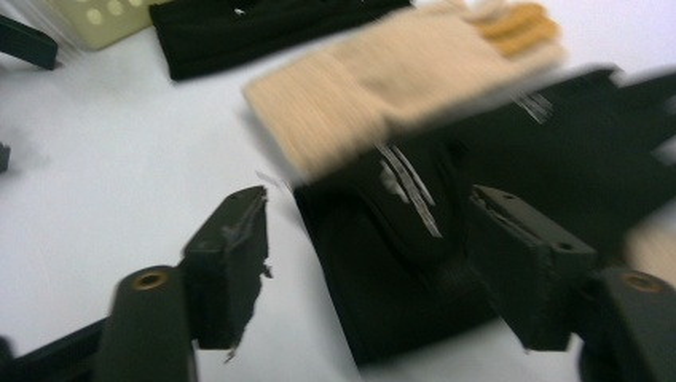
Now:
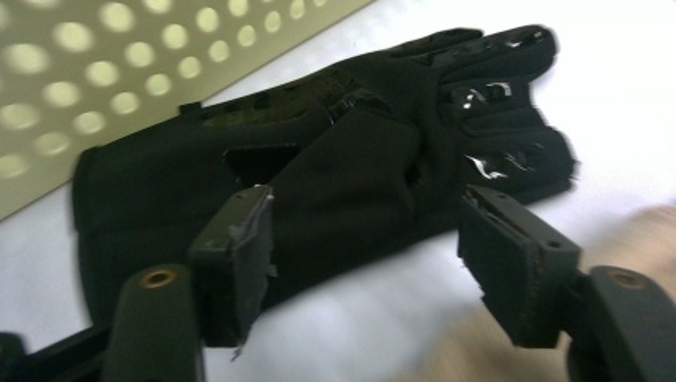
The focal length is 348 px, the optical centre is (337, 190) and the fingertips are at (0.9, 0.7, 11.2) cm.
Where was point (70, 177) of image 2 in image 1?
[152, 22]
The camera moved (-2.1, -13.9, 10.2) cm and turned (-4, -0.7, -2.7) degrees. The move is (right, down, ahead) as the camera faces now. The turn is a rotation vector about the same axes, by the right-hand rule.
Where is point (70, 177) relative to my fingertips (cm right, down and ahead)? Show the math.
In image 1: (152, 22)
Lens distortion: small
Without the rotation = (152, 22) rotated by (4, 0.7, 2.7) degrees = (159, -17)
Shift in y = -17 - 177 = -194 px
Pixels from centre = -17 - 190 = -207 px
Depth = (focal length · move down - pixels from centre · move ahead) / shift = (348 · (-13.9) - (-207) · 10.2) / (-194) = (-4837.2 - (-2111.4)) / (-194) = -2725.8 / (-194) = 14.1 cm
Right of the camera = (x - centre x) · depth / focal length = (70 - 337) · 14.1 / 348 = -10.8 cm
Down from the camera = (y - centre y) · depth / focal length = (177 - 190) · 14.1 / 348 = -0.5 cm
From the fingertips = (right, down, depth) - fingertips = (-10.8, -0.5, 14.1) - (0.9, 0.7, 11.2) = (-11.7, -1.2, 2.9) cm
Between the fingers? no
